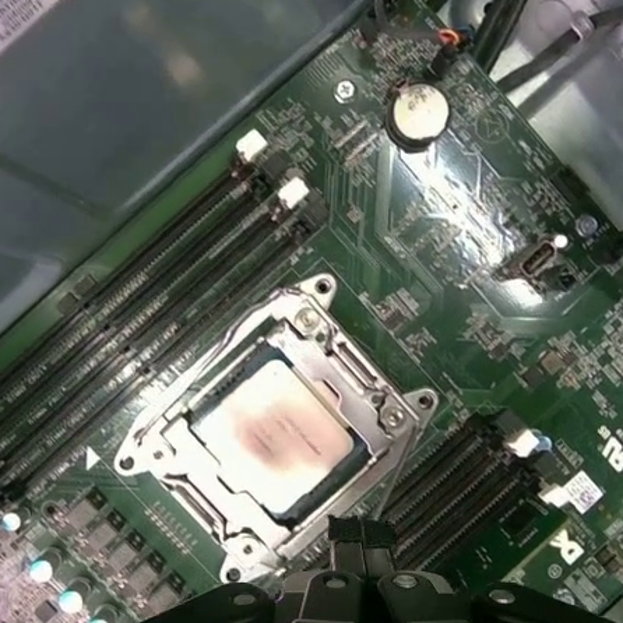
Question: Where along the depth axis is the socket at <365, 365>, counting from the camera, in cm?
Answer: I'd say 19.8 cm.

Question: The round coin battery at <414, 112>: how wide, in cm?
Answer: Approximately 2.3 cm.

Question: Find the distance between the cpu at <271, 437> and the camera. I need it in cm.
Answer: Somewhere near 19.4 cm.

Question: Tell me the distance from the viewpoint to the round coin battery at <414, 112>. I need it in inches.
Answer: About 7.7 in.

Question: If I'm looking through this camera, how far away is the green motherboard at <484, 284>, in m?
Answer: The depth is 0.204 m.

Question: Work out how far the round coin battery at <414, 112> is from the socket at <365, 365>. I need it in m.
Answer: About 0.091 m, straight-line.

